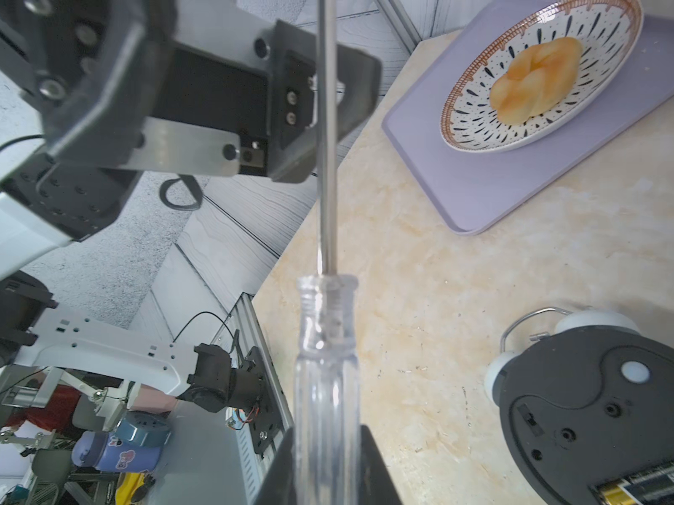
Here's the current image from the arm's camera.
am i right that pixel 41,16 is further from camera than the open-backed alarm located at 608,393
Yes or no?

No.

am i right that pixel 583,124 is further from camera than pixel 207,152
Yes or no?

Yes.

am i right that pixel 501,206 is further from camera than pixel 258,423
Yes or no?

No.

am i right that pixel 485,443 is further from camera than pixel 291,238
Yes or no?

No.

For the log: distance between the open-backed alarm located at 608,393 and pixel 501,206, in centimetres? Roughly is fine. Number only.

21

